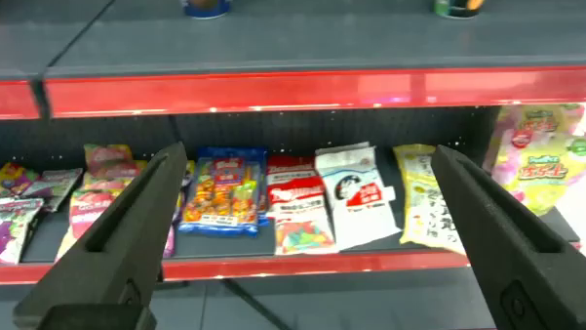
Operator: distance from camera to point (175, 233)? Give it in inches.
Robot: Approximately 25.6 inches.
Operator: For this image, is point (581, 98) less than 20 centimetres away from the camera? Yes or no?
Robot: No.
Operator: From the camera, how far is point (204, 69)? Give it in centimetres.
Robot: Approximately 33.2 centimetres.
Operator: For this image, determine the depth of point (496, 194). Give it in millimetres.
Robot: Approximately 100 millimetres.
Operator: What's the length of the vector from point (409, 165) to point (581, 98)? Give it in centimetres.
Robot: Approximately 42.8 centimetres.
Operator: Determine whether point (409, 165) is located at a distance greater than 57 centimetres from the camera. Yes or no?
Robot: Yes.
